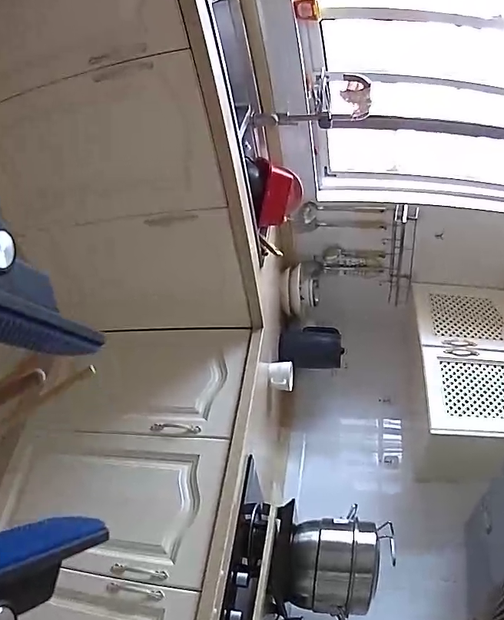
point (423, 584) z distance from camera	138 cm.
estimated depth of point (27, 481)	121 cm.
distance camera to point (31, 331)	9 cm.
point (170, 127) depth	109 cm.
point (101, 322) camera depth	161 cm.
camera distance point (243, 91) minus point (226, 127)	23 cm.
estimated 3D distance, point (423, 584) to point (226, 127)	156 cm.
